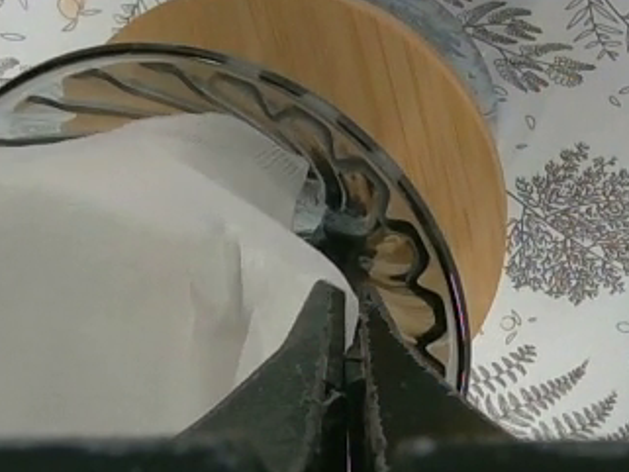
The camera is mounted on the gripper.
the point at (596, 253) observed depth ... 28.7cm.
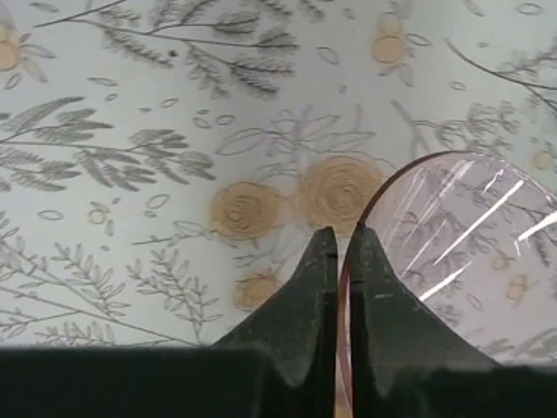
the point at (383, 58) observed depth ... 23.1cm.
